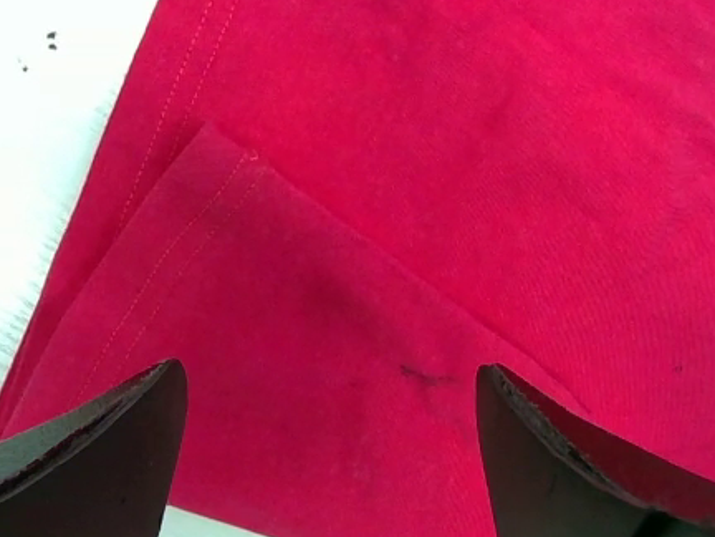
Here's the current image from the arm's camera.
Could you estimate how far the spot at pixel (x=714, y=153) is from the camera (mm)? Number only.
258

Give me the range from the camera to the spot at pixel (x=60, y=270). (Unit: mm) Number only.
195

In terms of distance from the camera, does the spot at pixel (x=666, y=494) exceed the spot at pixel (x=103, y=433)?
No

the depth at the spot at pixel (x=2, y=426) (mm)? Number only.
197

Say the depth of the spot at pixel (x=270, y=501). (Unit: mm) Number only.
228

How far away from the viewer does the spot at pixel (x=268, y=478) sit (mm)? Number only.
226

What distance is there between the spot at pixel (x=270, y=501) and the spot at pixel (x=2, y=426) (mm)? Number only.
91

